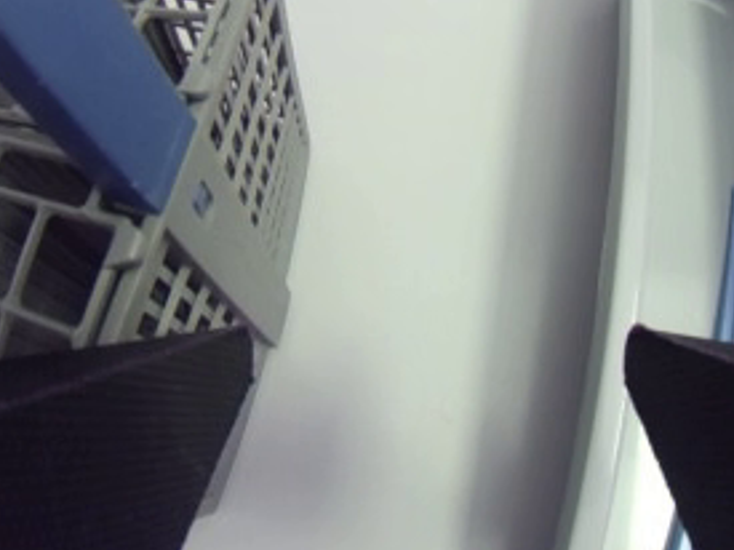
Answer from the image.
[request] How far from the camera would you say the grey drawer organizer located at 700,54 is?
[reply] 23.8 cm
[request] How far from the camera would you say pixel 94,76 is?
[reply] 7.3 cm
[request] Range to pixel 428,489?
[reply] 19.3 cm
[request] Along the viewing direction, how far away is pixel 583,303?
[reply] 20.9 cm
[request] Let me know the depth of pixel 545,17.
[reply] 24.9 cm
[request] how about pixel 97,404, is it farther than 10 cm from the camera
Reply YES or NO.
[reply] NO
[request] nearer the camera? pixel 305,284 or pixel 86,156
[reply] pixel 86,156
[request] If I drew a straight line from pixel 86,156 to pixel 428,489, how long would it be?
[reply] 15.4 cm
